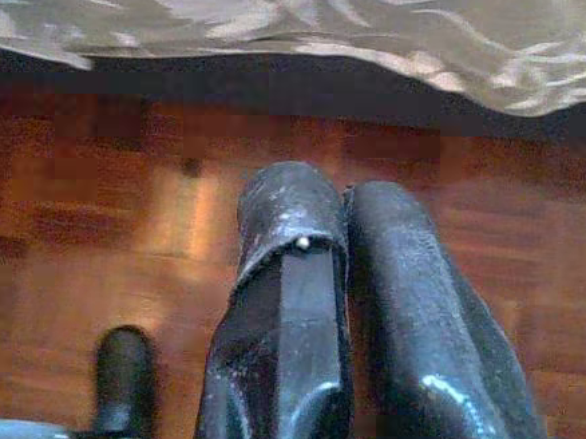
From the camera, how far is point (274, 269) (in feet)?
0.220

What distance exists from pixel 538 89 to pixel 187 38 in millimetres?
306

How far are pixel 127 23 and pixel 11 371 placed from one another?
505 millimetres

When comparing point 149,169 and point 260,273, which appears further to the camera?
point 149,169

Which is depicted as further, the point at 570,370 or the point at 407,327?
the point at 570,370

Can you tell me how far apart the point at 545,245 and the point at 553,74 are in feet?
1.121

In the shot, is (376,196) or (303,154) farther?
(303,154)

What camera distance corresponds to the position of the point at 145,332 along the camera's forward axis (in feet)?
2.278

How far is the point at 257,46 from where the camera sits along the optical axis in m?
0.464

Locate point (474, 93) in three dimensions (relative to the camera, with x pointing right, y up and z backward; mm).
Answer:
(168, 118, -485)

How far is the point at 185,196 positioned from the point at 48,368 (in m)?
0.277

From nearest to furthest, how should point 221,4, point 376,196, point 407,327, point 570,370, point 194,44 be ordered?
point 407,327 → point 376,196 → point 221,4 → point 194,44 → point 570,370

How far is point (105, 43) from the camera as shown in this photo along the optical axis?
1.501 feet

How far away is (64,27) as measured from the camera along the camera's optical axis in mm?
433

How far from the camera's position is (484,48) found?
408 millimetres

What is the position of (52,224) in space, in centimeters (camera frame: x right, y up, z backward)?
(-32.1, -0.6, -71.7)

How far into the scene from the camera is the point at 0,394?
27.66 inches

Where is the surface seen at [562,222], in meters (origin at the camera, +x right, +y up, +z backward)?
(0.363, -0.005, -0.711)

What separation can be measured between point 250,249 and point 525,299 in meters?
0.710

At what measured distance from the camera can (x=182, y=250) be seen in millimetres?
705

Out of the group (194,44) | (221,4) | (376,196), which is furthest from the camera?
(194,44)

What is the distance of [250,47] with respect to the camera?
0.469m
